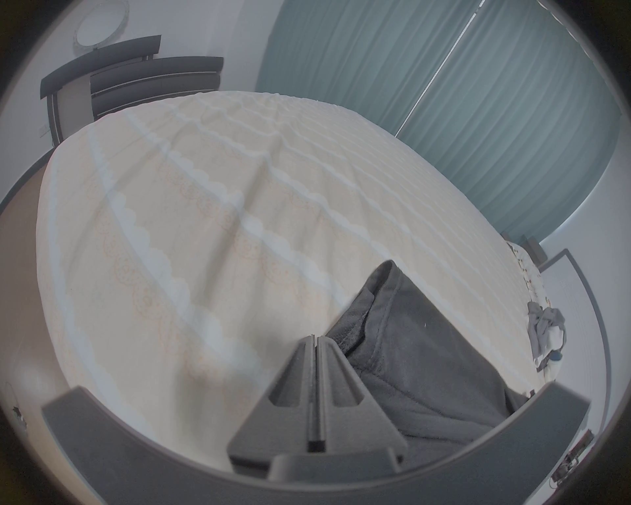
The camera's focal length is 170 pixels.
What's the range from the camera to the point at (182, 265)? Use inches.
3.7 in
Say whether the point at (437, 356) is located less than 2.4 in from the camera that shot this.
No
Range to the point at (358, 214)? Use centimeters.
19.5 cm
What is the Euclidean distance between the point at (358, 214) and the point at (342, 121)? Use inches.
21.3 in
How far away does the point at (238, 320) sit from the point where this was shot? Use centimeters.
9.3 cm
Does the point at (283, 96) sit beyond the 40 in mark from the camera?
No
